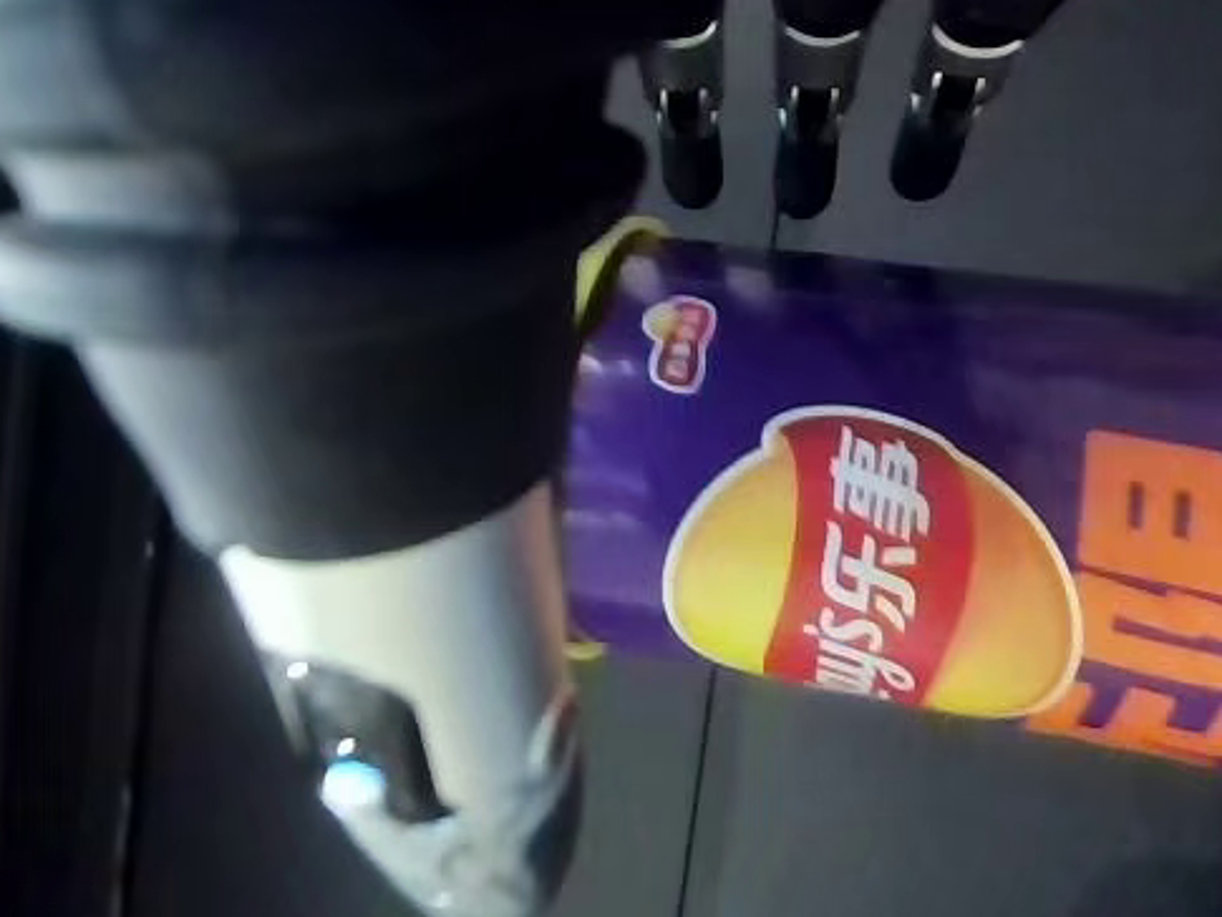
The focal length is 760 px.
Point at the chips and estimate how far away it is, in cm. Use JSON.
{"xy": [1054, 598], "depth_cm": 8.9}
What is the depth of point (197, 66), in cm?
4.1
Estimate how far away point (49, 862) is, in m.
0.28
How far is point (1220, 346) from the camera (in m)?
0.09
